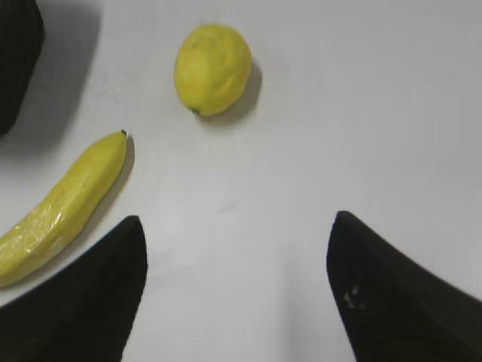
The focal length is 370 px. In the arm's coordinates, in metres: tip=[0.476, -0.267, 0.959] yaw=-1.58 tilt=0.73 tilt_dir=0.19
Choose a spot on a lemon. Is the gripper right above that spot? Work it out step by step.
Lemon: pixel (213, 62)
Spot straight below the gripper: (273, 261)
Gap right in the image ≈ -0.033 m
Gap up in the image ≈ 0.135 m
Image right, in the arm's axes = (cos(yaw), sin(yaw)) = (cos(-1.58), sin(-1.58)) = (-0.009, -1.000)
Image up, in the arm's axes = (-sin(yaw), cos(yaw)) = (1.000, -0.009)
Move = gap right × image right + gap up × image up = -0.033 × (-0.009, -1.000) + 0.135 × (1.000, -0.009) = (0.135, 0.032) m
Goal = tip + move = (0.476, -0.267) + (0.135, 0.032) = (0.611, -0.235) m
Length of the move = √(0.135² + 0.032²) = 0.139 m
Lined up (within 0.02 m)? 0.139 ≥ 0.02, so no
